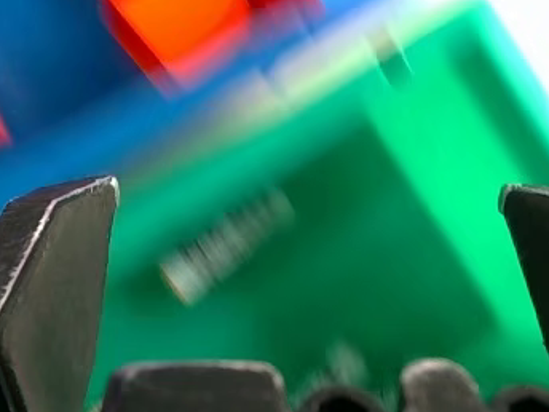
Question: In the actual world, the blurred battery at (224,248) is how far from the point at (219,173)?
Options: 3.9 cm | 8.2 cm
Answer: 3.9 cm

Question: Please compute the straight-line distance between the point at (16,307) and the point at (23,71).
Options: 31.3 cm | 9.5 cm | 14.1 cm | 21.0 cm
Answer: 14.1 cm

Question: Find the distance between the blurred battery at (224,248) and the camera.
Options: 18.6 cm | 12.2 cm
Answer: 18.6 cm

